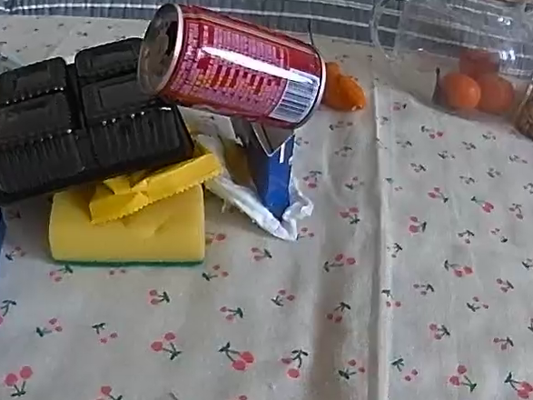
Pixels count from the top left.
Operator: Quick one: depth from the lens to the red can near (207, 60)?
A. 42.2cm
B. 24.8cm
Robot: B
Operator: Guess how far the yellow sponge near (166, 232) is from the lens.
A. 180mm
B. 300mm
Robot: B
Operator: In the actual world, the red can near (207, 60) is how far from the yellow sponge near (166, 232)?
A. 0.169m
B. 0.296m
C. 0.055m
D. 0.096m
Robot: D
